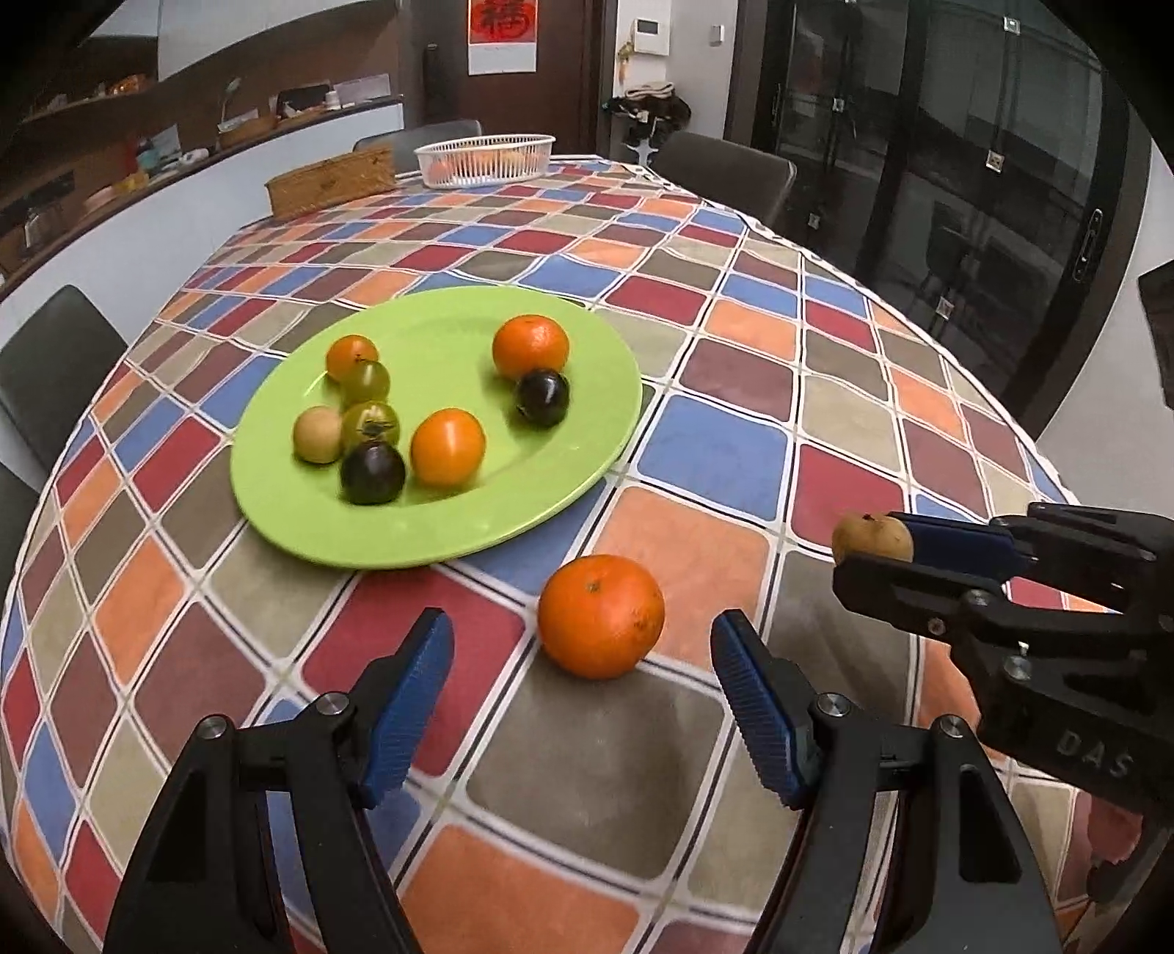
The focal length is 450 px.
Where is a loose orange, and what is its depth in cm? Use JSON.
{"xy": [600, 615], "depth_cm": 12.6}
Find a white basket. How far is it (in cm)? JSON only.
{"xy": [485, 156], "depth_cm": 56.2}
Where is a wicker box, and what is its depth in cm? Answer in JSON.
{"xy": [331, 188], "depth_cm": 59.0}
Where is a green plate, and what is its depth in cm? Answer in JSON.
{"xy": [514, 514], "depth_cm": 16.4}
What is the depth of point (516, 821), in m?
0.112
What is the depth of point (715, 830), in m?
0.110
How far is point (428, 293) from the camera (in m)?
0.279
